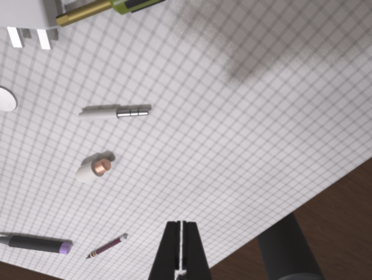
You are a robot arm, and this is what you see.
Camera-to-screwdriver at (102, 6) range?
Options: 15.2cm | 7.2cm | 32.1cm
15.2cm
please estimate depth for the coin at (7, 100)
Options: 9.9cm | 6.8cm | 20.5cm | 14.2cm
20.5cm
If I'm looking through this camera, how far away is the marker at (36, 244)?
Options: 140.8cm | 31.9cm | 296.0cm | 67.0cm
31.9cm
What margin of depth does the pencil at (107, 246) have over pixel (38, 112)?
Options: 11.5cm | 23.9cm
11.5cm
